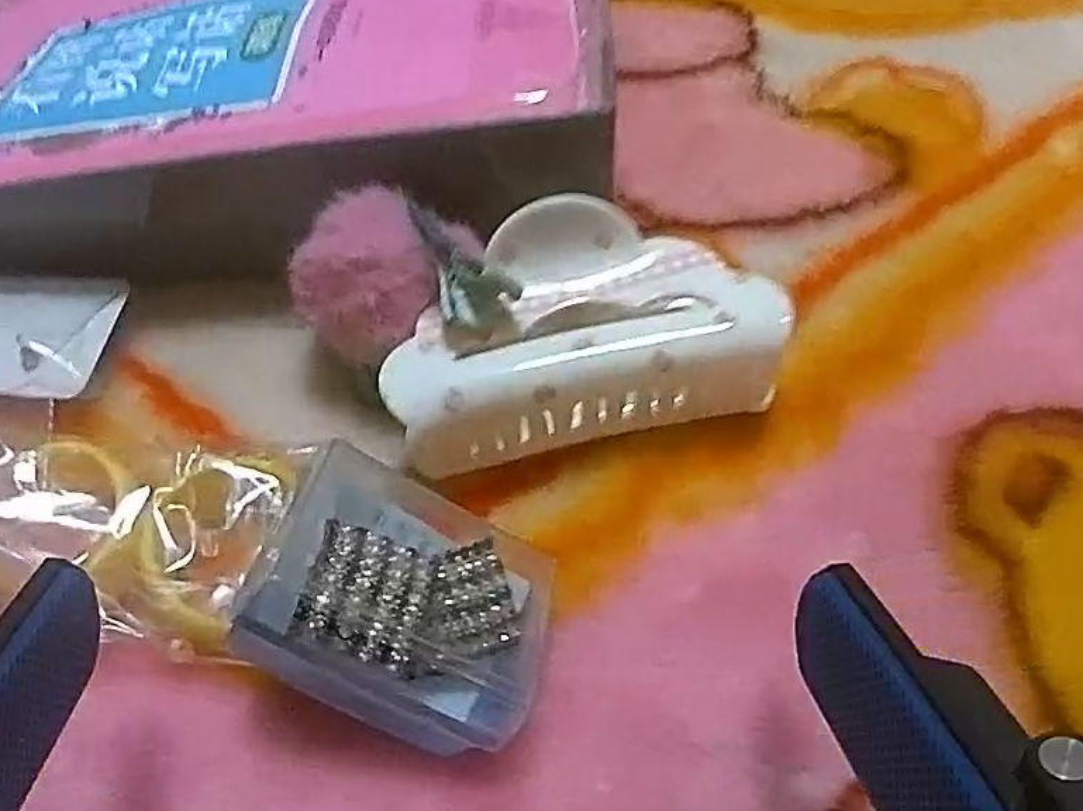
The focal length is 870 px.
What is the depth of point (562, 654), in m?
0.14
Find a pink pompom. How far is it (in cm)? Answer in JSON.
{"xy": [365, 275], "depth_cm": 16.4}
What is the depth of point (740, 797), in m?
0.12
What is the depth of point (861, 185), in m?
0.21
